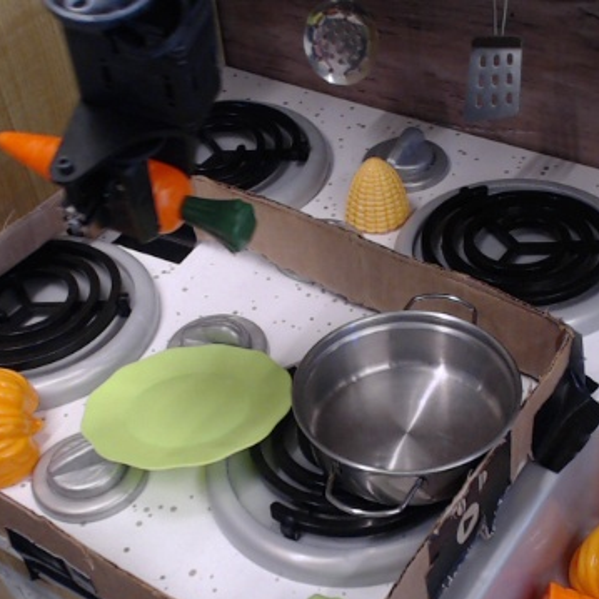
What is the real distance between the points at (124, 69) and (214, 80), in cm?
3.6
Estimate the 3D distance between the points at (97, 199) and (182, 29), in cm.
7.7
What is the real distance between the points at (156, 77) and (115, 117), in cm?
2.9
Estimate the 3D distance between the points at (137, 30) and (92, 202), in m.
0.070
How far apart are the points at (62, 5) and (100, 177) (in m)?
0.066
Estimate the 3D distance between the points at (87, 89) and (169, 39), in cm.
5.0
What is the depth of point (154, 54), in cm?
34.7
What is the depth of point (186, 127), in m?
0.375
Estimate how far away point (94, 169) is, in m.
0.367
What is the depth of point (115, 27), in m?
0.341
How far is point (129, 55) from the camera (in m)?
0.352
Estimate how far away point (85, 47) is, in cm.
35.6
